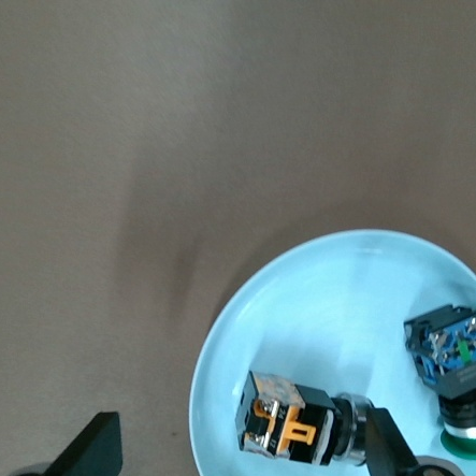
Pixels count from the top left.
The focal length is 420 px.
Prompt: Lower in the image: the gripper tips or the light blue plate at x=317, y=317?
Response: The gripper tips.

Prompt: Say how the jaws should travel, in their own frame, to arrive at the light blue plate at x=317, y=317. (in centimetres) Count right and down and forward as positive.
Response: [3.5, -2.6, 6.7]

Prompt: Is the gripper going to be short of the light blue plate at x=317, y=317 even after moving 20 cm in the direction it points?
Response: Nope.

